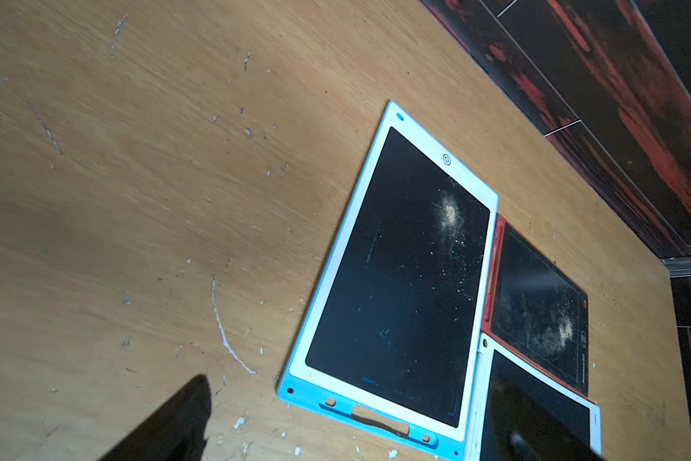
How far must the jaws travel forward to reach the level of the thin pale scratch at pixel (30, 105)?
About 115 mm, forward only.
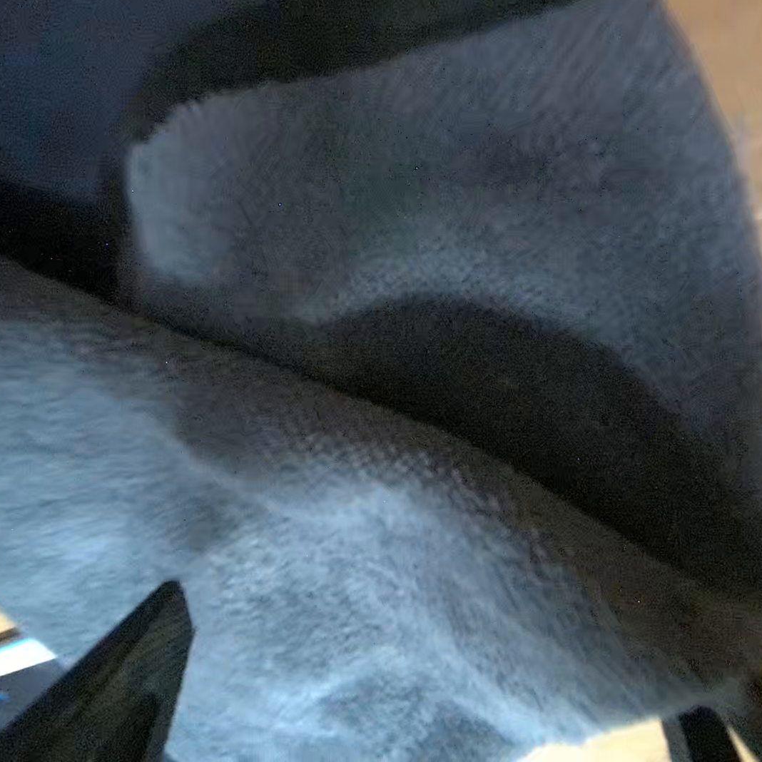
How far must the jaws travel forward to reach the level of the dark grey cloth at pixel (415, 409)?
About 21 mm, forward only.
